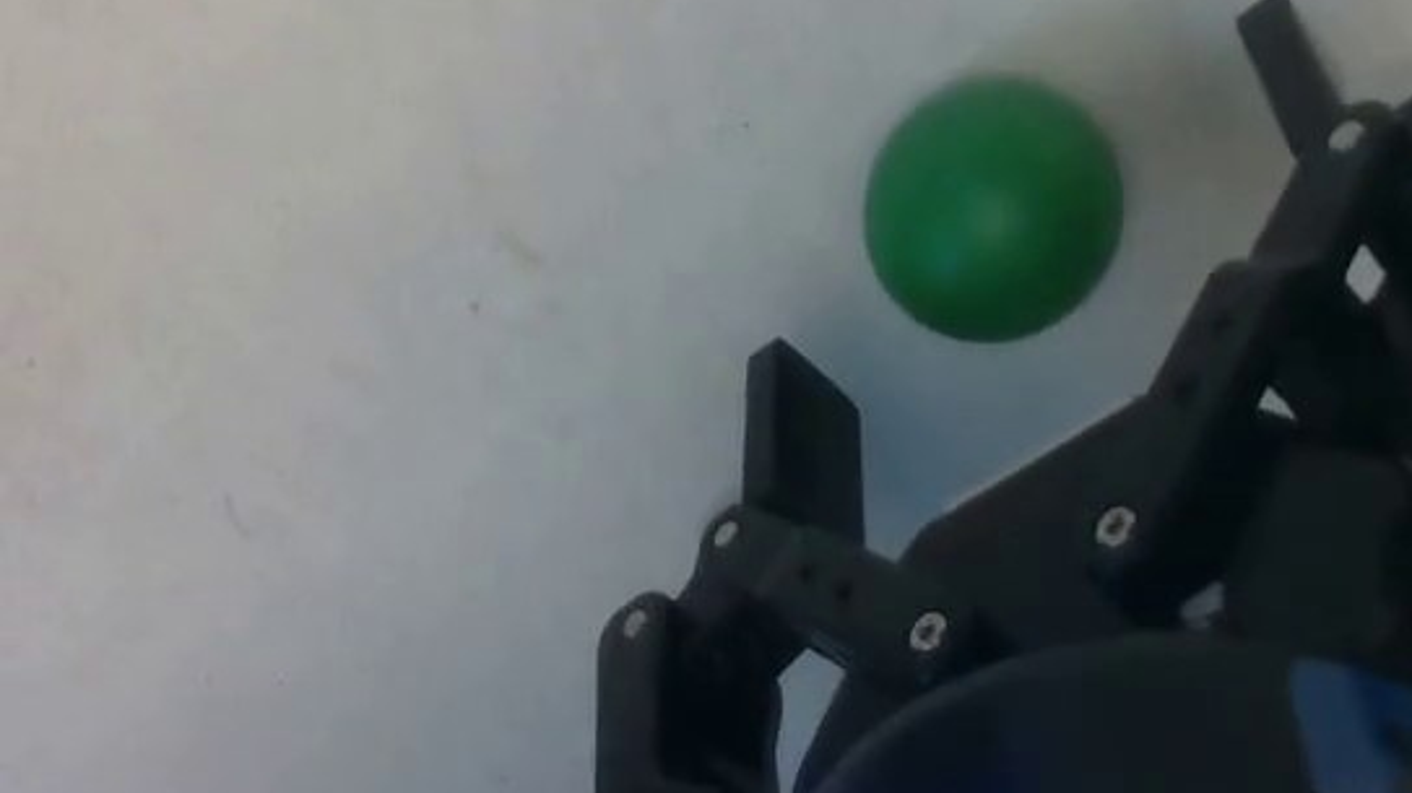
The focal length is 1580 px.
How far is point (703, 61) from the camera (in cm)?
27.5
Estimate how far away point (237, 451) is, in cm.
33.4
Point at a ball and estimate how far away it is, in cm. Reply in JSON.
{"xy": [994, 209], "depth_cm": 25.1}
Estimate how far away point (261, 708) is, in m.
0.388
